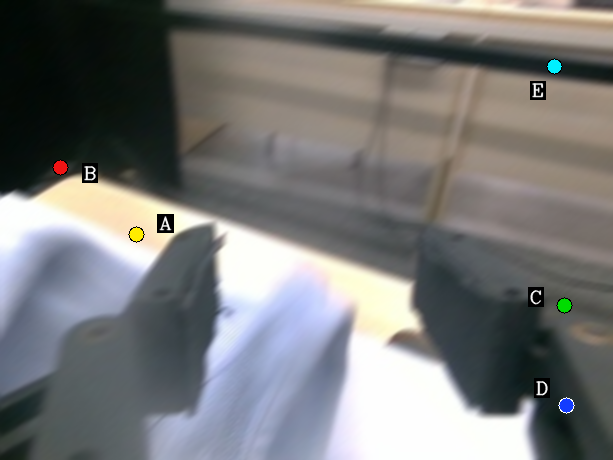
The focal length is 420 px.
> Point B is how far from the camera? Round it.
134 centimetres
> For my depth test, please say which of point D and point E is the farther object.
point E
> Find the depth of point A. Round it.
51 centimetres
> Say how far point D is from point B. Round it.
156 centimetres
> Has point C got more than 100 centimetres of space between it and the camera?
yes
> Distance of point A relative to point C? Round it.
135 centimetres
